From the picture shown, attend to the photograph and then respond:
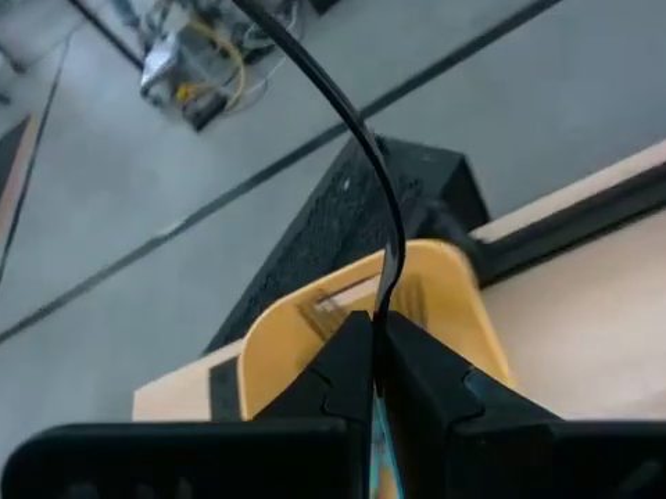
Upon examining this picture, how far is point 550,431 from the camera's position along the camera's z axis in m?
0.037

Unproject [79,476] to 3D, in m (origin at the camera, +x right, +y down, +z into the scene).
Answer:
(-0.020, 0.018, 0.036)

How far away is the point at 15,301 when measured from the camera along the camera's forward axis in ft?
8.019

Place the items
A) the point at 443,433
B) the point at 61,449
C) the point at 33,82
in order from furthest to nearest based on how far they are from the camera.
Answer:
the point at 33,82, the point at 443,433, the point at 61,449

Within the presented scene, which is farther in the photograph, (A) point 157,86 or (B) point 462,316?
(A) point 157,86

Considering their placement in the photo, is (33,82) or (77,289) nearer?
(77,289)

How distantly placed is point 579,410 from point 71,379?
2.092 m

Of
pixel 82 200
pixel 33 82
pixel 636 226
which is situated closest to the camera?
pixel 636 226

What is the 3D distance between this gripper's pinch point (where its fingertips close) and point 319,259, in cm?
60.6

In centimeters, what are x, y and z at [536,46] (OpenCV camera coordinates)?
(68.1, -68.1, 149.9)

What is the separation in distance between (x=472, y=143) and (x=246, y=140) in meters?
1.089

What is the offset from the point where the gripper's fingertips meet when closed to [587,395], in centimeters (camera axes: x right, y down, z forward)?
(13.0, 6.1, 13.6)

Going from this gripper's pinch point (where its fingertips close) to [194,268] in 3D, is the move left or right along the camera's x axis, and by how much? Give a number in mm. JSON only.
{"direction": "left", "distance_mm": 574}

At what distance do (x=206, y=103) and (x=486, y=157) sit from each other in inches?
62.43

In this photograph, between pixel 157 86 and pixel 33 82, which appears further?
pixel 33 82

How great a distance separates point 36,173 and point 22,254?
2.592 feet

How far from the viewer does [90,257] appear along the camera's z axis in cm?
227.5

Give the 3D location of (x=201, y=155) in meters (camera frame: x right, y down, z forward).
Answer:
(-0.648, -0.463, 2.226)

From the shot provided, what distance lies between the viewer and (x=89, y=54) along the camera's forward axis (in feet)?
12.530

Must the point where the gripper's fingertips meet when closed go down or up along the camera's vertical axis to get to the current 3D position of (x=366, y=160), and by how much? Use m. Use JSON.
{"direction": "up", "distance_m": 0.171}

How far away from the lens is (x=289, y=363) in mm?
293

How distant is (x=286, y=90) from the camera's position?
213.1 cm

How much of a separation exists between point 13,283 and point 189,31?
69.41 inches

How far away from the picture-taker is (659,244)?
26.4 centimetres

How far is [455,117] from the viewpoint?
1.521m

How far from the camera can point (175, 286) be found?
6.040ft

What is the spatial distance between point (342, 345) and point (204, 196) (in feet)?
6.775
